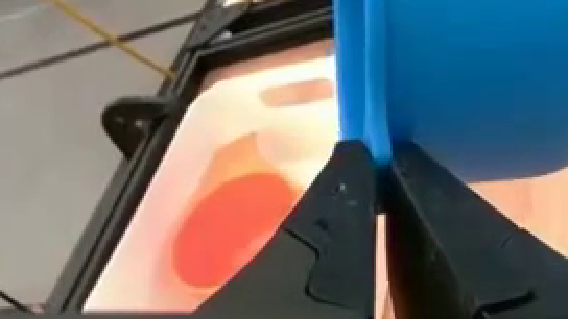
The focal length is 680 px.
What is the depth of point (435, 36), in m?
0.109
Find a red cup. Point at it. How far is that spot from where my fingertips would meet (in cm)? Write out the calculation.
Where the fingertips would meet: at (381, 181), depth: about 11.0 cm
Red cup: at (232, 222), depth: about 39.7 cm
Forward = object depth - fingertip depth = 39.7 - 11.0 = 28.7 cm
Right of the fingertips: about -6.1 cm
Down from the fingertips: about 7.4 cm
Distance = sqrt(forward^2 + right^2 + down^2) = sqrt(28.7^2 + (-6.1)^2 + 7.4^2) = 30.3 cm
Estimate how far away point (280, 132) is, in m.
0.460
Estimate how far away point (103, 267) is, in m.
0.484
